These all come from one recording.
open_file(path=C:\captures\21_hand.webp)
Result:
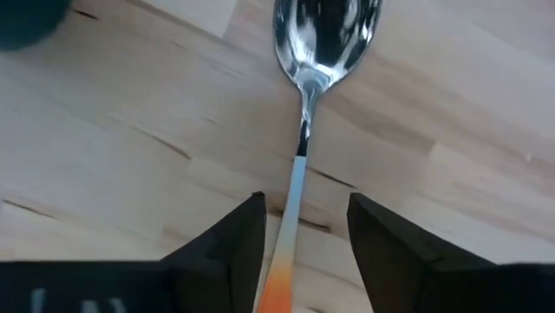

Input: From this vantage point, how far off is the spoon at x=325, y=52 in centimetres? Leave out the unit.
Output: 10.3
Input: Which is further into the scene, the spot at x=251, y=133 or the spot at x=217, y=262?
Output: spot at x=251, y=133
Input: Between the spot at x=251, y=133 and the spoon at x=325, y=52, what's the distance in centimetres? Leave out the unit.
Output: 4.1
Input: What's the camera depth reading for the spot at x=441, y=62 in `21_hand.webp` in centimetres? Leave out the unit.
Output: 10.5
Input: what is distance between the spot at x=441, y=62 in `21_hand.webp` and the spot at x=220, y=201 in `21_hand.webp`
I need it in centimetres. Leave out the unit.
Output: 10.0
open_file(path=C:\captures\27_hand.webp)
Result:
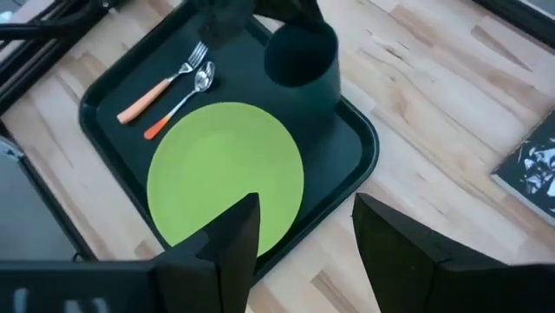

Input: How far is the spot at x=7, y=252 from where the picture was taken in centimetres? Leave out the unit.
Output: 48.5
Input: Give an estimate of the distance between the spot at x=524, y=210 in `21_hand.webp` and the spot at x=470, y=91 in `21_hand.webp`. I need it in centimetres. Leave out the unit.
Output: 5.5
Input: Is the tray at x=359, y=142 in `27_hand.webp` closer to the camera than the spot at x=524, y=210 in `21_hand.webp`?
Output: No
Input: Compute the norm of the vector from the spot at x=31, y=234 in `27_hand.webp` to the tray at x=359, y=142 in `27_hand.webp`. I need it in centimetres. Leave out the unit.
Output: 58.3
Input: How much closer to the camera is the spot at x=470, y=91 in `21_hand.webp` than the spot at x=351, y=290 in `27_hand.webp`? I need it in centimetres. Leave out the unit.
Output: 27.8
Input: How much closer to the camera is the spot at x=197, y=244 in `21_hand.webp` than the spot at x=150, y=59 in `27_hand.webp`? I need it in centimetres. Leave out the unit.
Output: 45.3
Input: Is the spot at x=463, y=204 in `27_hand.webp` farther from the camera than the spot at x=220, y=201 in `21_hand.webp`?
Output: Yes
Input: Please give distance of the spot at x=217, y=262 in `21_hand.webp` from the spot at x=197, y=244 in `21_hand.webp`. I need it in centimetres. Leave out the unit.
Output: 1.1
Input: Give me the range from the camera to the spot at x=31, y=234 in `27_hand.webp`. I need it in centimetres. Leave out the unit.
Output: 48.6
